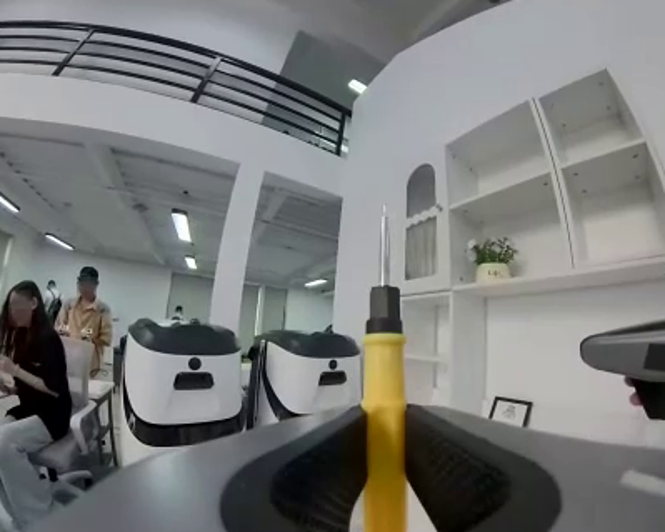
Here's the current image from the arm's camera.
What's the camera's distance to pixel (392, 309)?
Maybe 4.2 inches.
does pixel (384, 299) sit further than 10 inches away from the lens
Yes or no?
no
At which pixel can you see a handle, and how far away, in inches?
(384, 431), 3.7 inches
